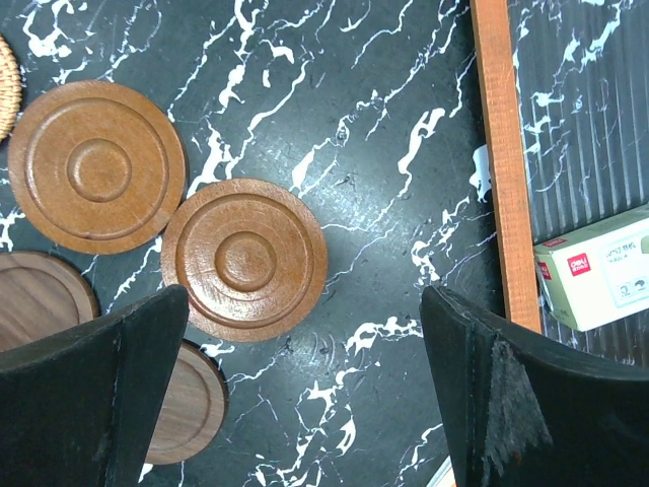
Operator: Sideways adjustment for the white box located at (x=591, y=269)? Reply in plain English.
Robot: Centering the tool tip on the white box located at (x=591, y=269) calls for a sideways translation of 0.177 m to the right.
Operator: 0.03 m forward along the gripper axis — would that still leave it short of the white box located at (x=591, y=269)? Yes or no?
Robot: Yes.
